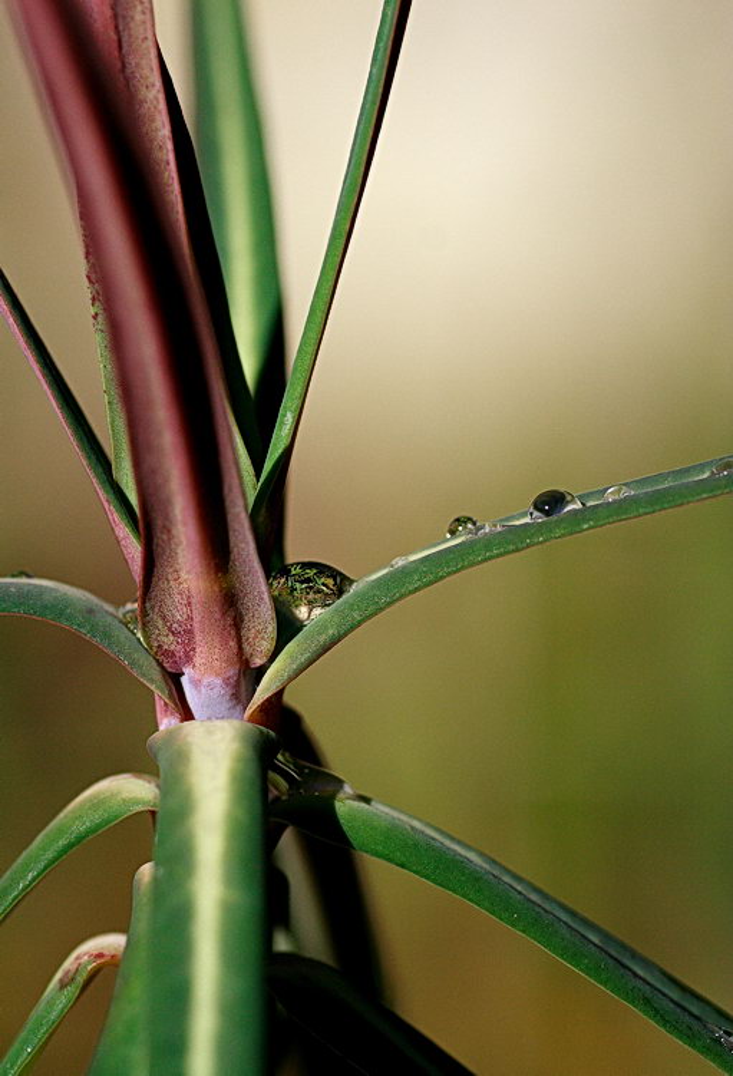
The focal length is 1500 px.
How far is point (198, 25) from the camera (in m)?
0.095
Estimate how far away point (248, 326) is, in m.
0.089
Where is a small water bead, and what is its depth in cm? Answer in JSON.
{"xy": [309, 587], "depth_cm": 8.4}
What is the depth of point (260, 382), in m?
0.088
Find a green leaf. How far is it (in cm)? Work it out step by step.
Position in the image: (337, 884)
Edge pixels: (286, 706), (372, 996)
Span in pixels = √((372 − 286)² + (996 − 706)²) = 302 px
Real span ≈ 1.9 cm
Distance from the camera = focal length × real span ÷ span in pixels = 1500 × 1.9 ÷ 302 = 9.4 cm
